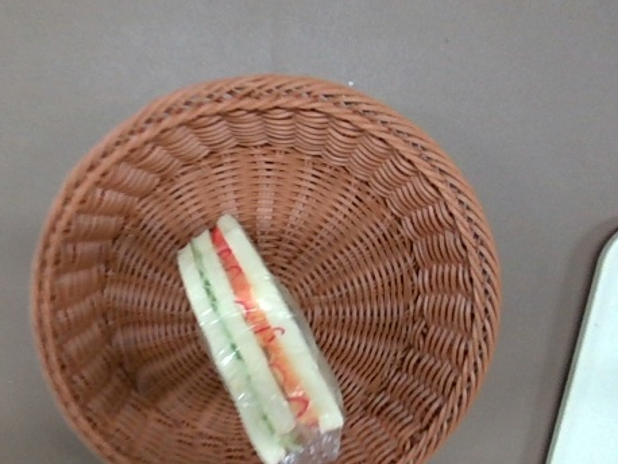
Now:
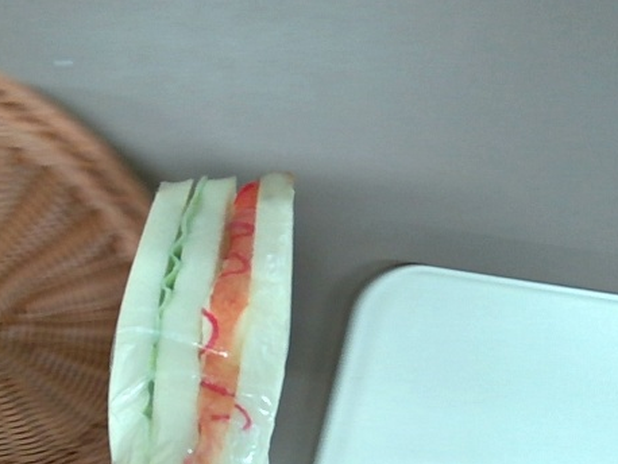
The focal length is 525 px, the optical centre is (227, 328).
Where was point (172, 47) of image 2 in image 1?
[443, 62]
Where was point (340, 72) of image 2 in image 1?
[583, 63]
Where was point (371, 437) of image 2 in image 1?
[609, 379]
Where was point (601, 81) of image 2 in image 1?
out of view
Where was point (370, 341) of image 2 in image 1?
[608, 290]
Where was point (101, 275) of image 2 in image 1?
[384, 255]
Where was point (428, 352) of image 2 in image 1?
out of view
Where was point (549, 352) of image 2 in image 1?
out of view
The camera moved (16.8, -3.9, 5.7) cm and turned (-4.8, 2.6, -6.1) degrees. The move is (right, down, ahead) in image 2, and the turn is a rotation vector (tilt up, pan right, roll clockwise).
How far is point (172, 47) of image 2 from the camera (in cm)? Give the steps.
Match in image 1: (443, 62)
Lens distortion: small
Without the rotation = (443, 62) rotated by (4.8, -2.6, 6.1) degrees = (455, 34)
Shift in x = 455 - 172 = 283 px
Pixels from centre = 455 - 227 = 228 px
Depth = (focal length * move right - pixels from centre * move ahead) / shift = (525 * 16.8 - 228 * 5.7) / 283 = (8820 - 1299.6) / 283 = 7520.4 / 283 = 26.6 cm
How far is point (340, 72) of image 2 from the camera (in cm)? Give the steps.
Match in image 1: (583, 63)
Lens distortion: small
Without the rotation = (583, 63) rotated by (4.8, -2.6, 6.1) degrees = (592, 54)
Shift in x = 592 - 340 = 252 px
Pixels from centre = 592 - 227 = 365 px
Depth = (focal length * move right - pixels from centre * move ahead) / shift = (525 * 16.8 - 365 * 5.7) / 252 = (8820 - 2080.5) / 252 = 6739.5 / 252 = 26.7 cm
